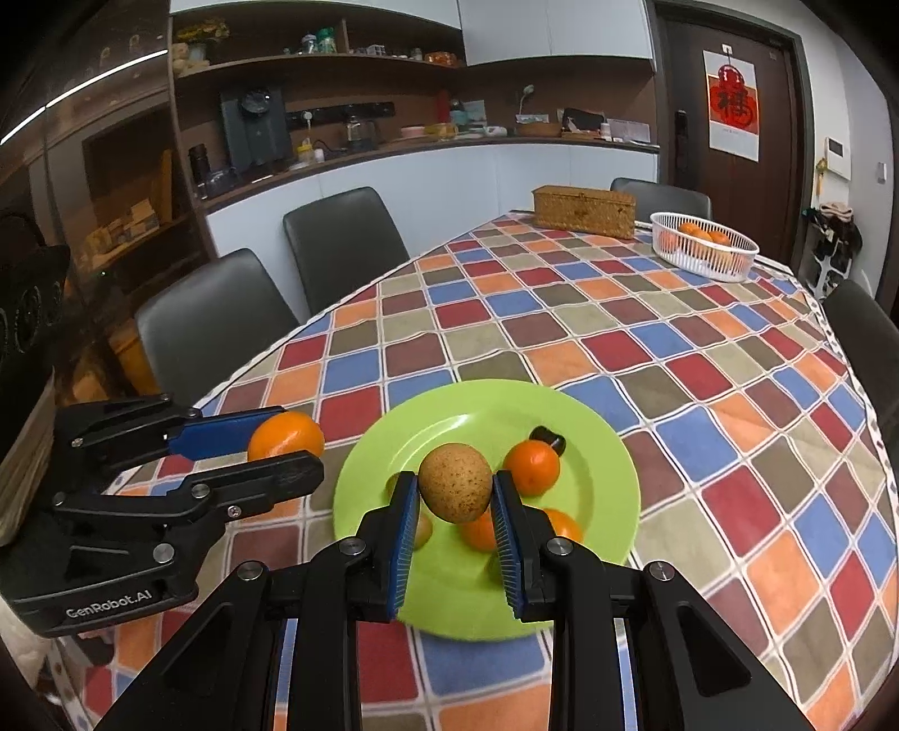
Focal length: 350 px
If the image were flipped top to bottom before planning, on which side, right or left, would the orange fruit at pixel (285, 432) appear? Left
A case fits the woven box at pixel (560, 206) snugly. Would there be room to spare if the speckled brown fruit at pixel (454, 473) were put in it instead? Yes
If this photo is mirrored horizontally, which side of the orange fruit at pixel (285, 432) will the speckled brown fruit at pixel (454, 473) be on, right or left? Left
